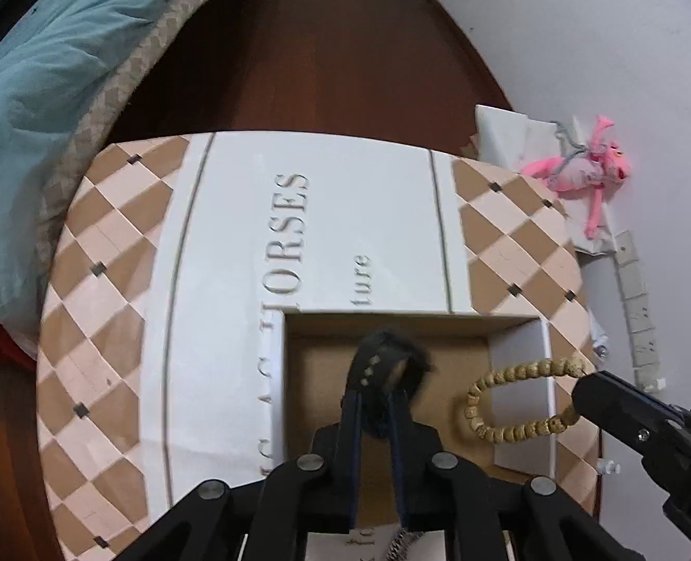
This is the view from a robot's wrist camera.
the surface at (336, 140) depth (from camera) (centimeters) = 30.7
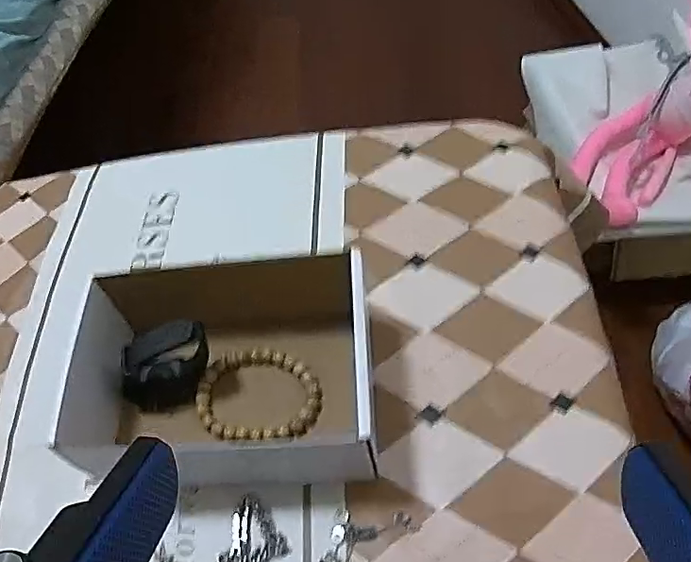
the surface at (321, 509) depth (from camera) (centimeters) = 32.5
